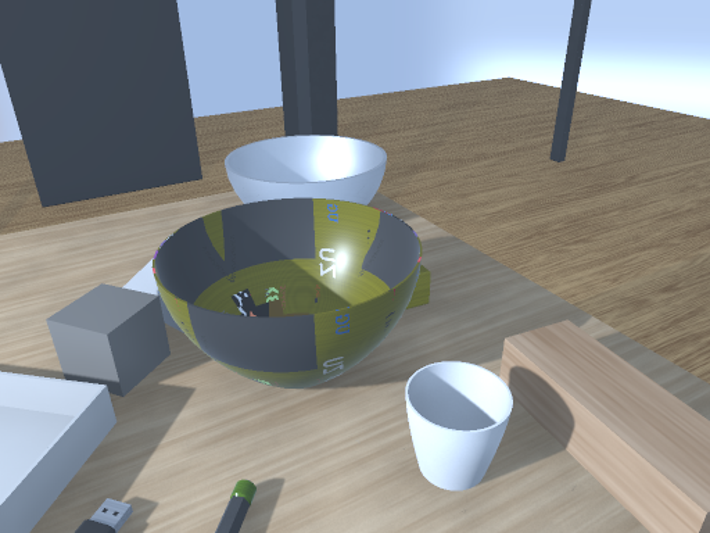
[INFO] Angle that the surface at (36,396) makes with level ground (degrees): 90°
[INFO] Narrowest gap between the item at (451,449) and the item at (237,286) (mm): 25 mm
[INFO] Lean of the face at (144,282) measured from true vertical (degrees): 0°
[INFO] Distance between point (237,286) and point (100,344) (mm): 86 mm
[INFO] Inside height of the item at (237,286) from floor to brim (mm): 66 mm
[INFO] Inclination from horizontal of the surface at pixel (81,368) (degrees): 90°
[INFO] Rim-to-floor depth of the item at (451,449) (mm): 39 mm
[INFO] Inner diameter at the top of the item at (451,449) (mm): 43 mm
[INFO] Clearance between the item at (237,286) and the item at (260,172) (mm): 73 mm
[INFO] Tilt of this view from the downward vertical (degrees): 62°
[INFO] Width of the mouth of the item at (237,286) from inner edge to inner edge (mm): 136 mm
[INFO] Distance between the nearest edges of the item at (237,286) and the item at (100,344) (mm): 16 mm
